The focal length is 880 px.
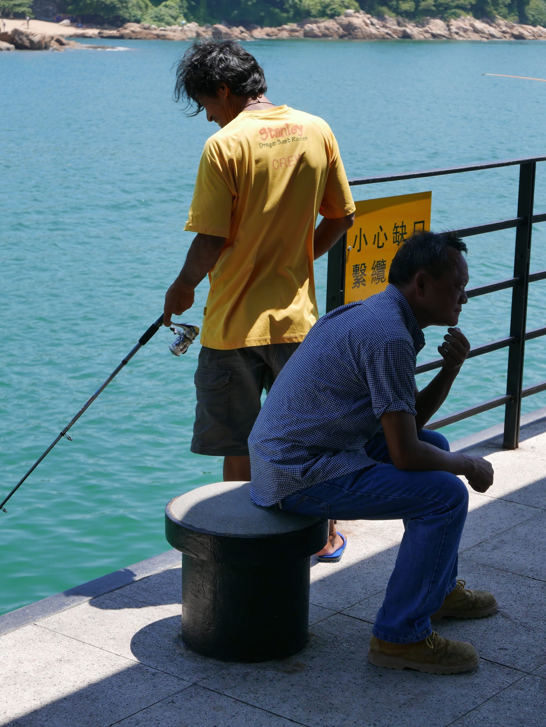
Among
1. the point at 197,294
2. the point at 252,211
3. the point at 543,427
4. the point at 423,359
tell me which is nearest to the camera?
the point at 252,211

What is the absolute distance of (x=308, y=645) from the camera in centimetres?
269

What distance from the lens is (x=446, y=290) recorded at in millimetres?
2406

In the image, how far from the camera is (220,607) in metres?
2.52

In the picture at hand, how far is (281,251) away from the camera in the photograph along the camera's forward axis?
2.94 meters

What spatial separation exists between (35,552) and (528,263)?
3.75 metres

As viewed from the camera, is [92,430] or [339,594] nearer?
[339,594]

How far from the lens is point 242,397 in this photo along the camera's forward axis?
118 inches

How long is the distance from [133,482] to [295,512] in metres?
4.90

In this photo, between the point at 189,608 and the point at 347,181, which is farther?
the point at 347,181

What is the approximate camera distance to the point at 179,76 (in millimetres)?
2939

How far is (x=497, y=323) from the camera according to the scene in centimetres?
1222

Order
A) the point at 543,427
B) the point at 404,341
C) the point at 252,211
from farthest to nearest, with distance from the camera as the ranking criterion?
1. the point at 543,427
2. the point at 252,211
3. the point at 404,341

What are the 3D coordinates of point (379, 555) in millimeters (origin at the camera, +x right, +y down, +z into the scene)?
(400, 724, 3311)

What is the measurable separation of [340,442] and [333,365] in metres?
0.23

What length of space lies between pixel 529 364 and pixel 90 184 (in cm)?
1822

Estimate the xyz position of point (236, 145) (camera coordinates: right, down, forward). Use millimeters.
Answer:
(-114, -678, 2738)

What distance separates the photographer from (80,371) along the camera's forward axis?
10.6 metres

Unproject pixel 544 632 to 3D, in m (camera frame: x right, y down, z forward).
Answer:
(0.86, 0.85, 2.77)

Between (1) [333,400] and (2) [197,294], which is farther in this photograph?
(2) [197,294]

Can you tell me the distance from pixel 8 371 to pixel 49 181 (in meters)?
16.9

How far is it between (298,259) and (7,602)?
3.39 metres

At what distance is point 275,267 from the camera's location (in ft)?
9.66
